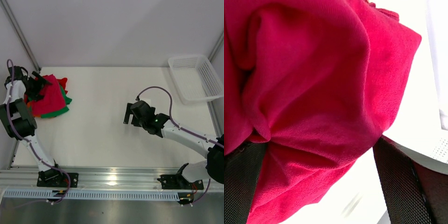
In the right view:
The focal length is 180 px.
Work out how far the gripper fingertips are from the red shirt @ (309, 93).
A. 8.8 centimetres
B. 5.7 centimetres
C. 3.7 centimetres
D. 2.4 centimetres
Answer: B. 5.7 centimetres
